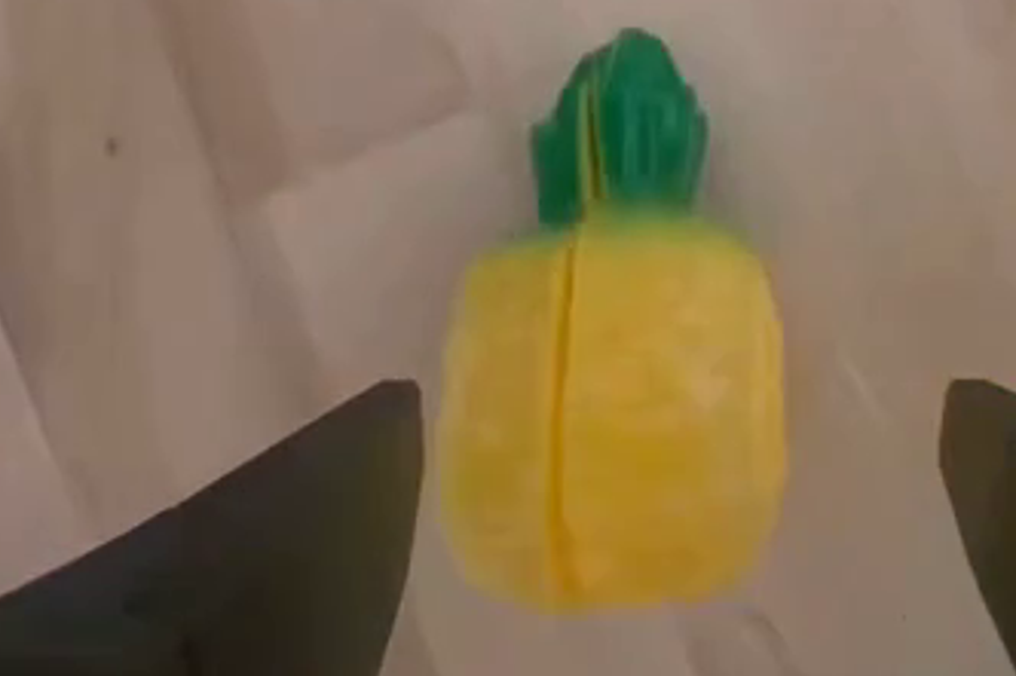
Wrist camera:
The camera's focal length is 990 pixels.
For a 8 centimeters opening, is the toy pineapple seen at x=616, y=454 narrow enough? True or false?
True.

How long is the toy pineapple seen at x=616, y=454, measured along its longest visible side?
7.5 centimeters.

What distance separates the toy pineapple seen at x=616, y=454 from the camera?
11.8 centimeters.

